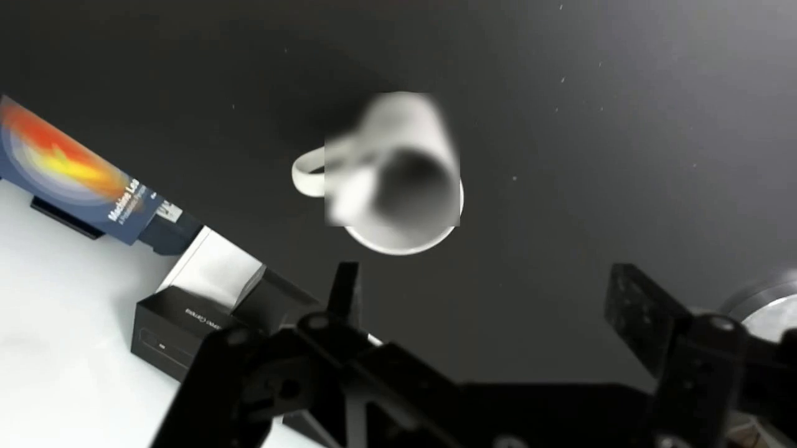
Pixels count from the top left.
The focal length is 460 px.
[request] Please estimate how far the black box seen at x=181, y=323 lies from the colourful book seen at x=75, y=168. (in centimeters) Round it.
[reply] 28 cm
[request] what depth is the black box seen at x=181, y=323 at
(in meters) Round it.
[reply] 0.71 m
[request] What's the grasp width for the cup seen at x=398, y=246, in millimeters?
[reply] 97 mm
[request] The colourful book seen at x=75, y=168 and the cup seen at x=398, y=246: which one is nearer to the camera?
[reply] the cup
